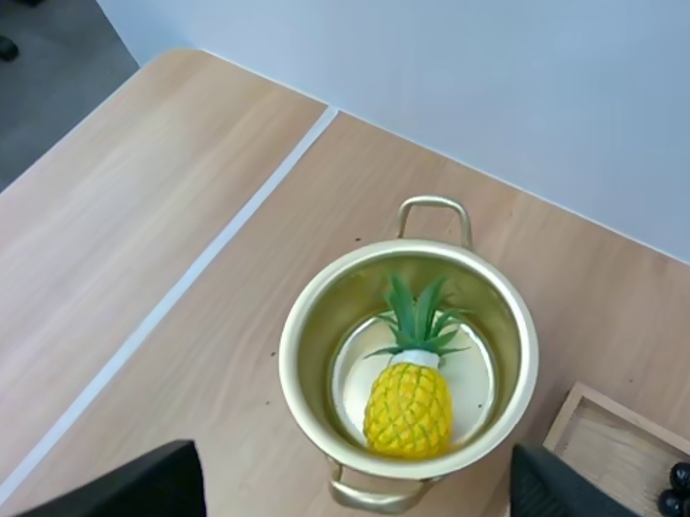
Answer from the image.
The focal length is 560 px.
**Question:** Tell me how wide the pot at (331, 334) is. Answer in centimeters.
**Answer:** 16.3 cm.

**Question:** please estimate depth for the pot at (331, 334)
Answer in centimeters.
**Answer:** 41.1 cm.

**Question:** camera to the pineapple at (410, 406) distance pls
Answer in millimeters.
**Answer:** 353 mm.

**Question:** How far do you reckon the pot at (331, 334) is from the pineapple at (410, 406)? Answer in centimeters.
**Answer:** 9.3 cm.

